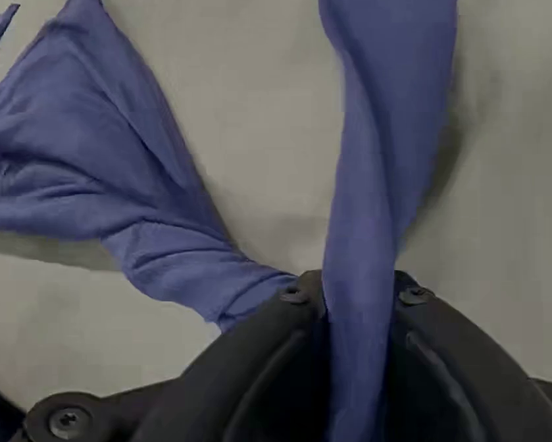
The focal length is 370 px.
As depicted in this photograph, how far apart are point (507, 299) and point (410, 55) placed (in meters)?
0.129

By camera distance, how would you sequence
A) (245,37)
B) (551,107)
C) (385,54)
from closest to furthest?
1. (551,107)
2. (385,54)
3. (245,37)

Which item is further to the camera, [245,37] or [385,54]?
[245,37]

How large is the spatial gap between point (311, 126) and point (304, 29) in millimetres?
63

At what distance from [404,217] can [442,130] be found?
0.046 meters

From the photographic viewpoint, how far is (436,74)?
161 mm

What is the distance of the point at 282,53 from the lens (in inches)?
7.95

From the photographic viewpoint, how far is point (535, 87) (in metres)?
0.139

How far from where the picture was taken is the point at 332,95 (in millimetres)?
184

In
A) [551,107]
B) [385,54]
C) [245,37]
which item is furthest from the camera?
[245,37]

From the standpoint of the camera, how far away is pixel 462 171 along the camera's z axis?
15.4cm

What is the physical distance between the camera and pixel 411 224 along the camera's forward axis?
162 millimetres

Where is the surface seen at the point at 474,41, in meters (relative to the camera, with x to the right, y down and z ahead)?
(0.100, -0.088, 0.155)

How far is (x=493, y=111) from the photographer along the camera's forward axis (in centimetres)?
14.9

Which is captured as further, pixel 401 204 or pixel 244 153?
pixel 244 153

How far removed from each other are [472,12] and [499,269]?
135mm

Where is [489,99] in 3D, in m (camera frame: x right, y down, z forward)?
(0.101, -0.054, 0.150)

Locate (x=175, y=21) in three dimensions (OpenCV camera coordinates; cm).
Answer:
(-8.1, -14.2, 24.8)

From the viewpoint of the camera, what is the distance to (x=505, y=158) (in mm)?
145

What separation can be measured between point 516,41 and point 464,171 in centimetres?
7.5

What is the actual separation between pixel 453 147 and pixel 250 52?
0.436ft

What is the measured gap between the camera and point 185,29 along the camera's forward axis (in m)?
0.242
